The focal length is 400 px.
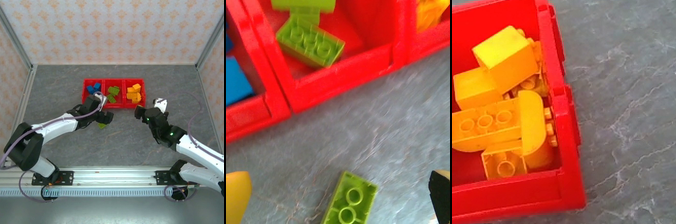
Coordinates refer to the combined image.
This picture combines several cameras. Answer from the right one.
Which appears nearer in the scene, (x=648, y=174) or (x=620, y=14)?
(x=648, y=174)

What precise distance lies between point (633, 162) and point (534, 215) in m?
0.084

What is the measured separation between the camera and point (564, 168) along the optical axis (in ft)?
0.846

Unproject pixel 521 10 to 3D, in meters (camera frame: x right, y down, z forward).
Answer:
(-0.037, -0.085, 0.343)

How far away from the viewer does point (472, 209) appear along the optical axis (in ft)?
0.873

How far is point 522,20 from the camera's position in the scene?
349mm

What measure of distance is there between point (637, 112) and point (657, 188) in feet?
0.231

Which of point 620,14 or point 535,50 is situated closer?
point 535,50

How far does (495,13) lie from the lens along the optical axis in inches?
13.47

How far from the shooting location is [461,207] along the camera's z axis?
0.265 m

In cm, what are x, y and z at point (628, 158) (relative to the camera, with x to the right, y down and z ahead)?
(4.9, 3.6, 31.2)

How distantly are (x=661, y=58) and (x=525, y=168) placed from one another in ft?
0.534

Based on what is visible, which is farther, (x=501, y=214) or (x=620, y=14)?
(x=620, y=14)

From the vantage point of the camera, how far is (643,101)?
1.126ft

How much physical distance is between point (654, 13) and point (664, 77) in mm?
85

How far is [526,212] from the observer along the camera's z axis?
0.267 m

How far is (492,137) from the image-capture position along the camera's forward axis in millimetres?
318
